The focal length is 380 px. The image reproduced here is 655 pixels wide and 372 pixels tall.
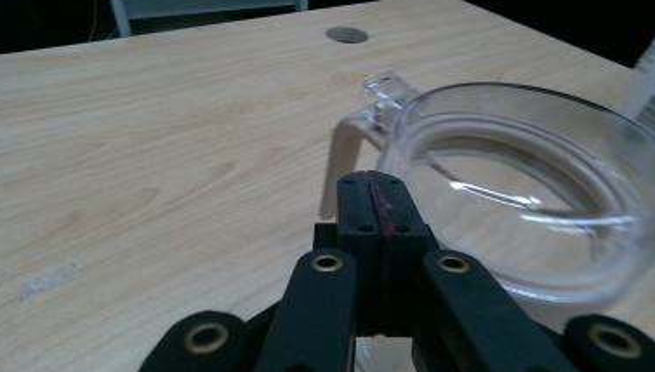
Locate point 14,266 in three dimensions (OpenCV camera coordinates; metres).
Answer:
(-0.154, 0.040, 0.185)

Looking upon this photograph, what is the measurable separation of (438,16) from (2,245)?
20.36 inches

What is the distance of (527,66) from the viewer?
0.41m

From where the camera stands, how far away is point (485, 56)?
422 millimetres

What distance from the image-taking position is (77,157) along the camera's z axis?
24.6cm

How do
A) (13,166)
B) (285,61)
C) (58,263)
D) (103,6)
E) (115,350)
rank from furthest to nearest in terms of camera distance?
(103,6)
(285,61)
(13,166)
(58,263)
(115,350)

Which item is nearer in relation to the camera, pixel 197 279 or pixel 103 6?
pixel 197 279

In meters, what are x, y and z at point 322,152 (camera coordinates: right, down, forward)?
(-0.004, -0.024, 0.270)

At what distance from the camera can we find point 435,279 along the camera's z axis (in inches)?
2.68

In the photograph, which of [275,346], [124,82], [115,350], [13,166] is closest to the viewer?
[275,346]

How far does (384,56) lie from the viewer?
1.301 ft

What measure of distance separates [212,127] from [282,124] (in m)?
0.05

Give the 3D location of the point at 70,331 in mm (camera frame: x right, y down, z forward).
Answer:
(-112, 63, 165)

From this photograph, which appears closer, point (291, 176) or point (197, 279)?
point (197, 279)

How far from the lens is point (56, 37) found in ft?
4.24

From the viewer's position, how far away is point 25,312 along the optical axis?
16.9 centimetres

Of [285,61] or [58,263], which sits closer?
[58,263]

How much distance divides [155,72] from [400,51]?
0.816ft

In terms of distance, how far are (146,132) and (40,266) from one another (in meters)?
0.12

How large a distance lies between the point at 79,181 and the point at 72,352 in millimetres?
111

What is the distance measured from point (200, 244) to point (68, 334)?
0.07m

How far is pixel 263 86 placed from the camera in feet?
1.09

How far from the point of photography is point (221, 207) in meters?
0.22
